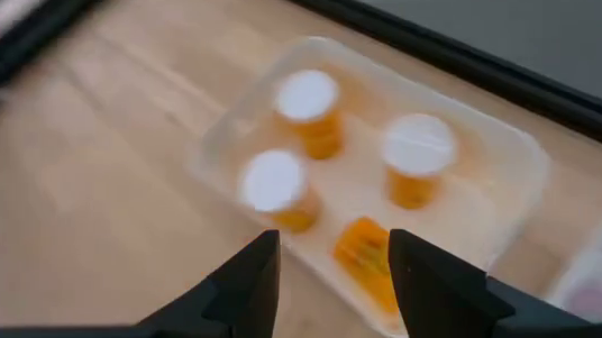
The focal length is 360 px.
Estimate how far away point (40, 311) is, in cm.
32.5
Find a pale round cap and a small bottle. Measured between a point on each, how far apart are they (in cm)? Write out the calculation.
Pale round cap: pixel (419, 143), depth ≈ 22.5 cm
Small bottle: pixel (307, 97), depth ≈ 26.7 cm
Offset in the image plane ≈ 8.0 cm
Depth offset = 26.7 - 22.5 = 4.2 cm
Total distance = √(offset in the image plane² + depth offset²) = √(8.0² + 4.2²) = 9.0 cm
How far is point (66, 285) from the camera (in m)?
0.330
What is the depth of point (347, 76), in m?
0.282
